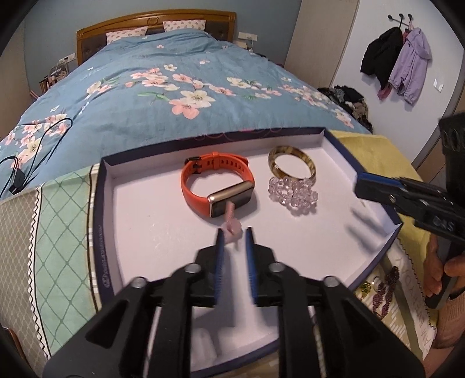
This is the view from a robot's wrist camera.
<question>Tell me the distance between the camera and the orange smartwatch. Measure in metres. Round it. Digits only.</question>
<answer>0.14</answer>
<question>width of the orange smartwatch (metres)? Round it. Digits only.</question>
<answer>0.06</answer>
